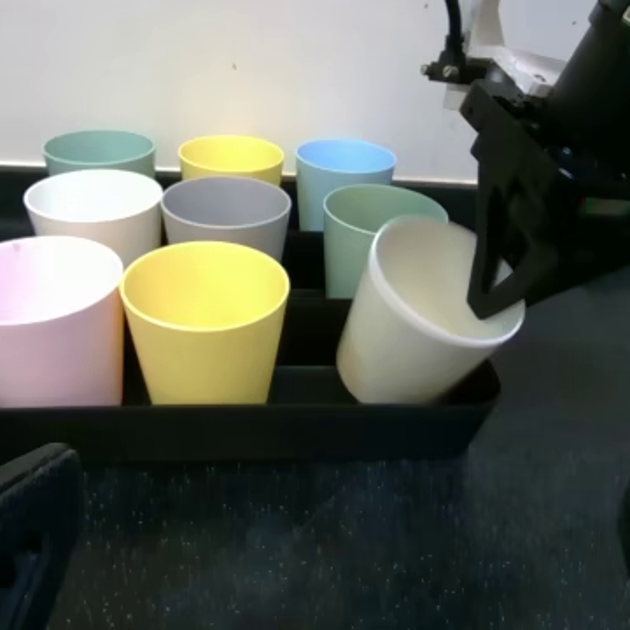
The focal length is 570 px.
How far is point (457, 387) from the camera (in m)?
0.305
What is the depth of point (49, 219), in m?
0.296
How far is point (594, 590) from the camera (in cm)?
23.9
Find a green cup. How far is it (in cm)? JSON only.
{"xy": [363, 207], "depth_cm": 36.2}
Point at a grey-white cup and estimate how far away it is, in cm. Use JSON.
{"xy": [219, 209], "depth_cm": 35.4}
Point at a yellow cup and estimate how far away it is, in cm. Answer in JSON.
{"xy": [203, 287], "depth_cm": 28.7}
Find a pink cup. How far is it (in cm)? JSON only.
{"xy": [25, 296], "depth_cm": 26.6}
